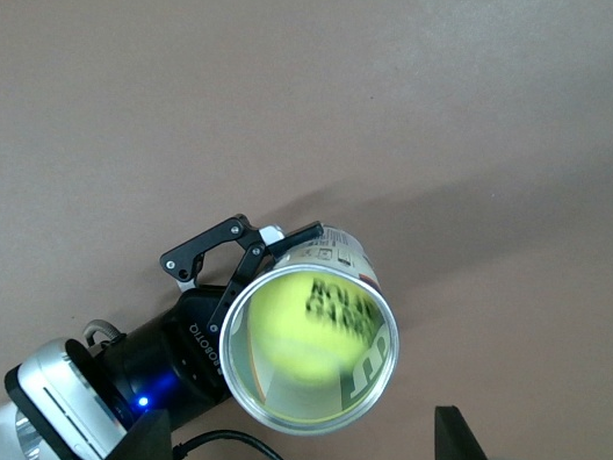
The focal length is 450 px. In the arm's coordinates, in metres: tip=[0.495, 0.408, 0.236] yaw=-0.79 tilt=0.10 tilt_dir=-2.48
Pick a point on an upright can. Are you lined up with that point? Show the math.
Upright can: at (311, 343)
Where the gripper would land: (311, 353)
Error right in the picture: about 0.001 m
Error up in the picture: about 0.005 m
Picture right, in the arm's axes = (cos(yaw), sin(yaw)) = (cos(-0.79), sin(-0.79)) = (0.704, -0.710)
Picture up, in the arm's axes = (-sin(yaw), cos(yaw)) = (0.710, 0.704)
Move = error right * picture right + error up * picture up = 0.001 * (0.704, -0.710) + 0.005 * (0.710, 0.704) = (0.004, 0.003) m
Target = tip + move = (0.495, 0.408) + (0.004, 0.003) = (0.499, 0.411) m
Length of the move = sqrt(0.004^2 + 0.003^2) = 0.005 m
Lined up (within 0.02 m)? 0.005 < 0.02, so yes
